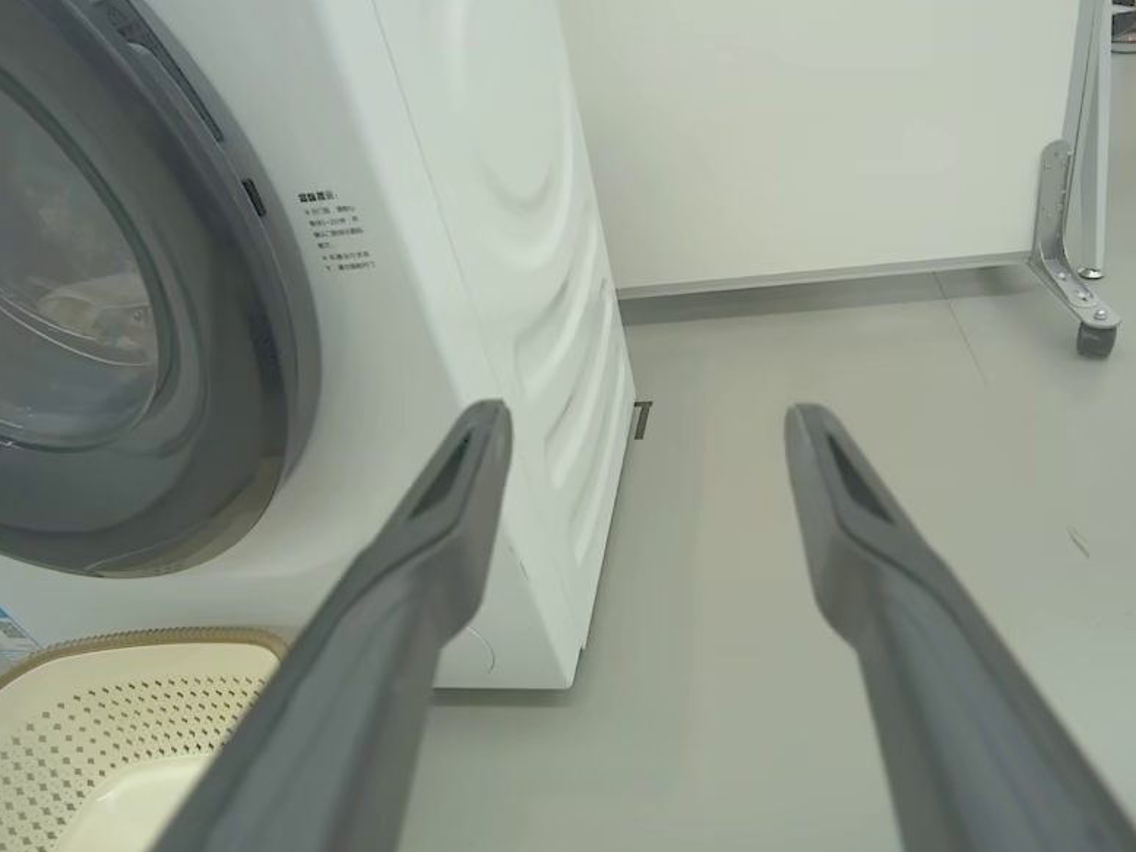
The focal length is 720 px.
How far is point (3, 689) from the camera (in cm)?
52.3
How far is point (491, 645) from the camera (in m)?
0.54
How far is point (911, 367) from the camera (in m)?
0.90
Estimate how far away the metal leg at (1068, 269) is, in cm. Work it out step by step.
Actual size ≈ 24.5 cm
Edge pixels: (1039, 167), (1093, 355)
Size in the image = sqrt((1093 - 1039)^2 + (355 - 167)^2) = 196 px
Distance from the camera = focal length * actual size / size in the image = 720 * 24.5 / 196 = 90.0 cm
